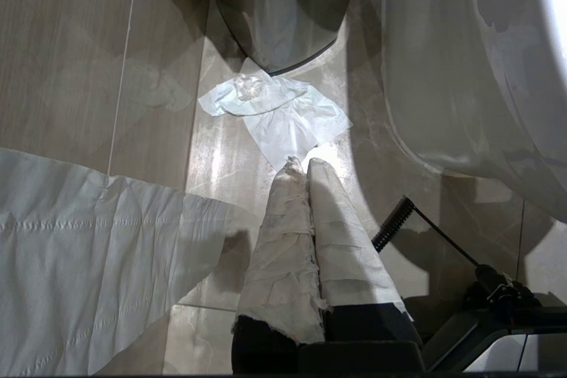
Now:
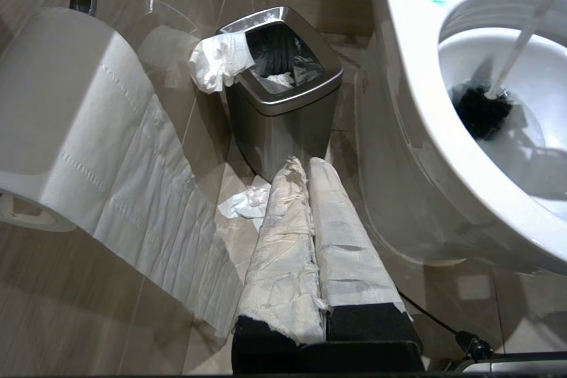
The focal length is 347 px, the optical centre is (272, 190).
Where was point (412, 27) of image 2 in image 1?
out of view
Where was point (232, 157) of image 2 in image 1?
[213, 27]
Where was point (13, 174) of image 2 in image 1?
out of view
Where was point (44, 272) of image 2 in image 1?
out of view
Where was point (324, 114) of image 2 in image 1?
out of view
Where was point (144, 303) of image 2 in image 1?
hidden
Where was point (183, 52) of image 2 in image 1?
out of view
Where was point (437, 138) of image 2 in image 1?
out of view
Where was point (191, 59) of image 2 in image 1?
out of view
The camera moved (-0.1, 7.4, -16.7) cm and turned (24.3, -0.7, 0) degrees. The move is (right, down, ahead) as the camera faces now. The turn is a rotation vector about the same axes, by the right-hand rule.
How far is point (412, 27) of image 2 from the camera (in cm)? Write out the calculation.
Match in image 1: out of view, so can't triangulate
Depth ~ 47.5 cm
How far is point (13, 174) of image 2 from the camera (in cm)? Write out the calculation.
Match in image 1: out of view, so can't triangulate
Depth ~ 14.3 cm
